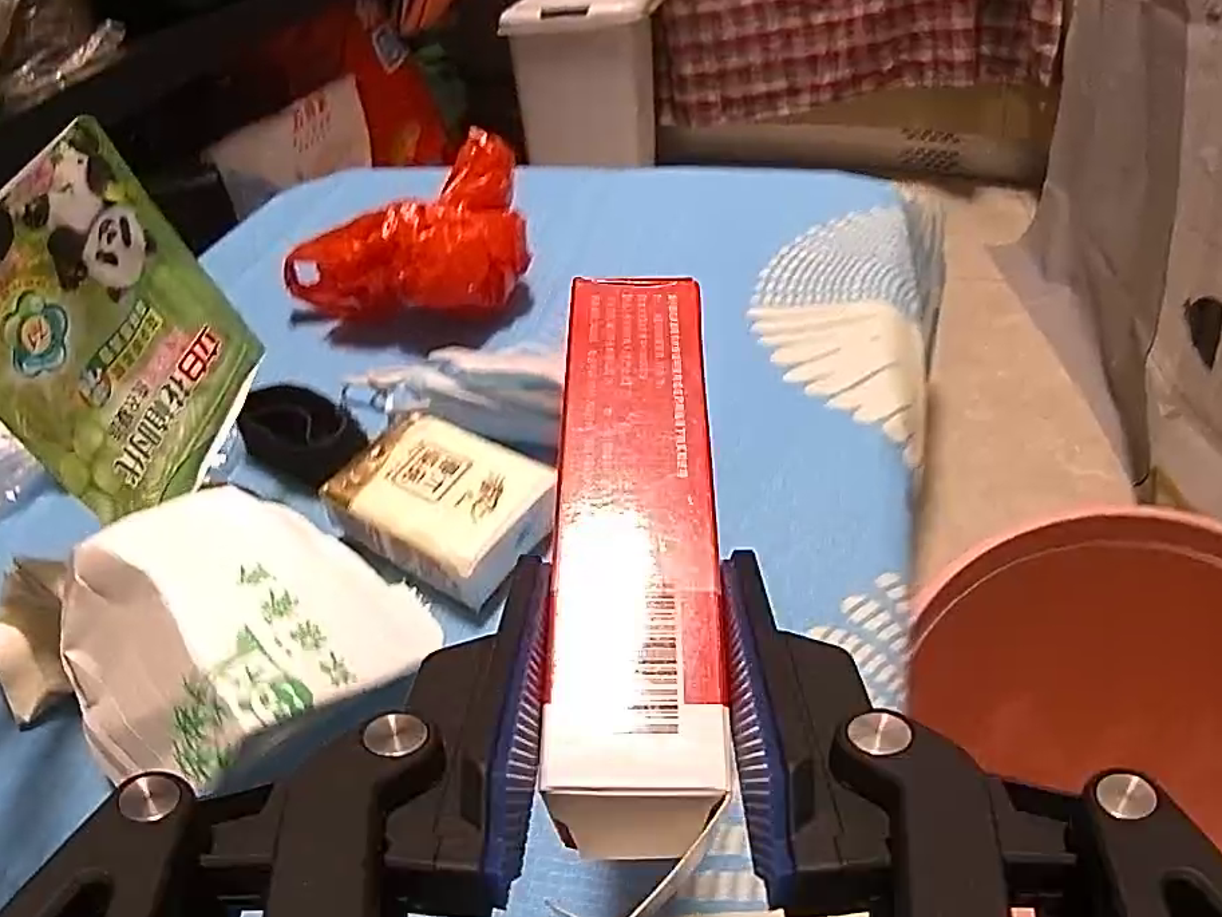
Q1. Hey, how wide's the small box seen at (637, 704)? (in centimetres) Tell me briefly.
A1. Looks like 2.4cm.

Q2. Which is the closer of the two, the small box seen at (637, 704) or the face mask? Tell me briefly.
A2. The nearer one is the small box.

